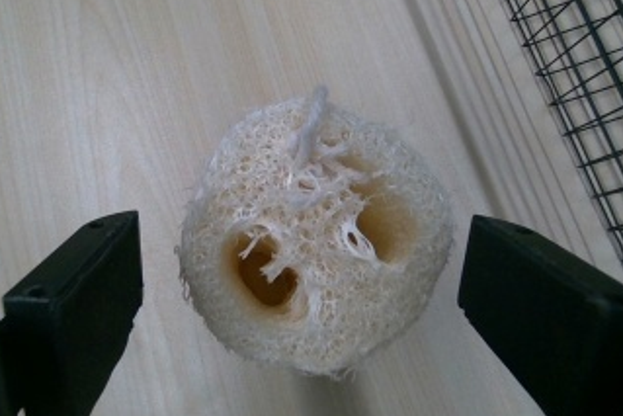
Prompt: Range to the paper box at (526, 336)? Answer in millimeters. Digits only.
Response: Not in view

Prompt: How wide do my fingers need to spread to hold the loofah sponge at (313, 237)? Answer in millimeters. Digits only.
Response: 57

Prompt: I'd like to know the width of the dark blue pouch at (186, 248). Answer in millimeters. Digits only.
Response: No dark blue pouch in this image

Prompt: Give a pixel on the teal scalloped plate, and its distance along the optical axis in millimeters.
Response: Not found

